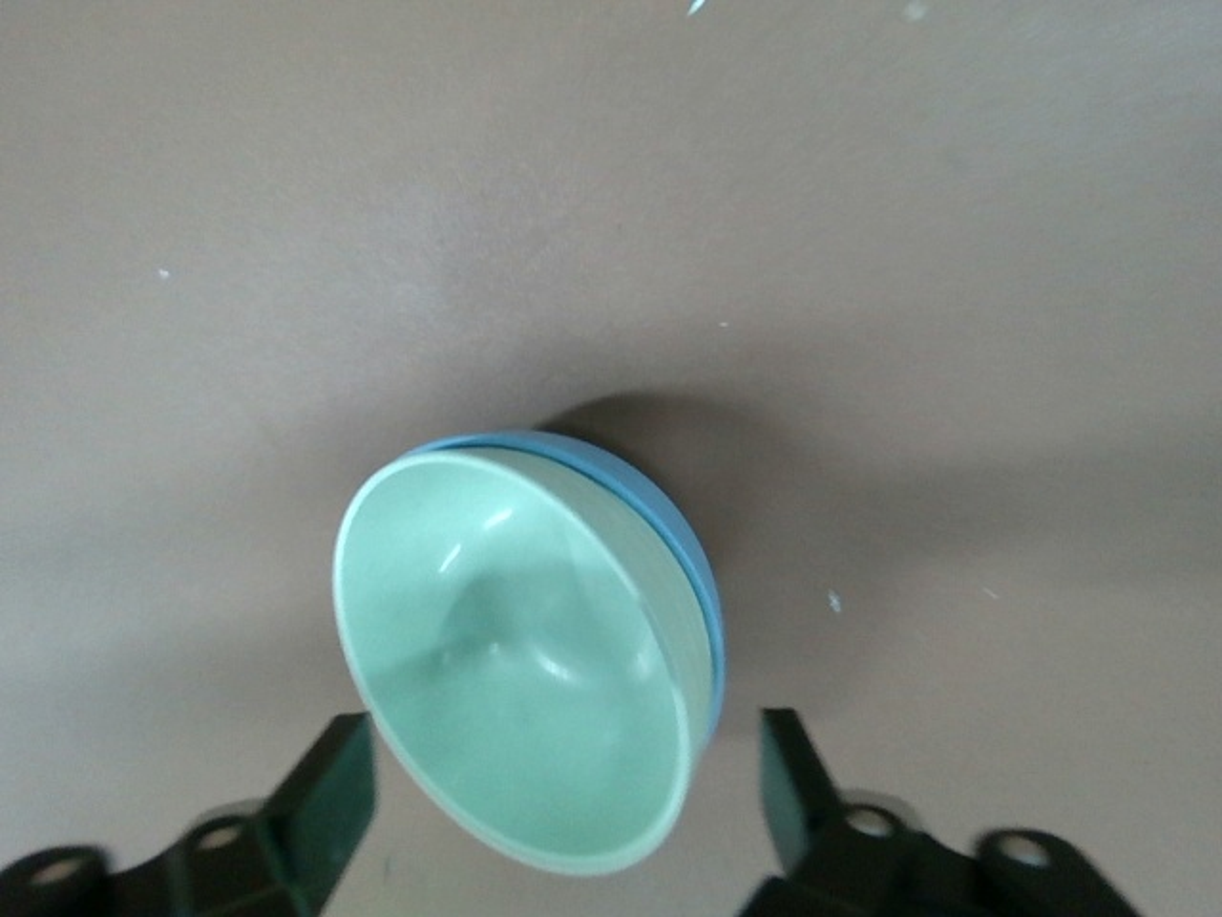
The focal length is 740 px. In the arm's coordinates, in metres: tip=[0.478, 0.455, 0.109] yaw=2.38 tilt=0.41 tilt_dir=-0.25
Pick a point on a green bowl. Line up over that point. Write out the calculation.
Green bowl: pixel (518, 658)
Where the gripper would land: (691, 540)
Error right in the image ≈ -0.062 m
Error up in the image ≈ -0.051 m
Image right, in the arm's axes = (cos(yaw), sin(yaw)) = (cos(2.38), sin(2.38)) = (-0.724, 0.690)
Image up, in the arm's axes = (-sin(yaw), cos(yaw)) = (-0.690, -0.724)
Move = error right · image right + error up · image up = -0.062 · (-0.724, 0.690) + (-0.051) · (-0.690, -0.724) = (0.080, -0.006) m
Goal = tip + move = (0.478, 0.455) + (0.080, -0.006) = (0.558, 0.449) m
Length of the move = √(0.080² + (-0.006)²) = 0.080 m
Already lined up (within 0.02 m)? 0.080 ≥ 0.02, so no
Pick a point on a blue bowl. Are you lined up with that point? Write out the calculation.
Blue bowl: pixel (694, 574)
Where the gripper would land: (691, 540)
Error right in the image ≈ 0.012 m
Error up in the image ≈ 0.010 m, after correcting for the viewing angle (in raw pixels, the point is below the landing spot)
Image right, in the arm's axes = (cos(yaw), sin(yaw)) = (cos(2.38), sin(2.38)) = (-0.724, 0.690)
Image up, in the arm's axes = (-sin(yaw), cos(yaw)) = (-0.690, -0.724)
Move = error right · image right + error up · image up = 0.012 · (-0.724, 0.690) + 0.010 · (-0.690, -0.724) = (-0.016, 0.001) m
Goal = tip + move = (0.478, 0.455) + (-0.016, 0.001) = (0.462, 0.456) m
Length of the move = √((-0.016)² + 0.001²) = 0.016 m
Lined up (within 0.02 m)? 0.016 < 0.02, so yes
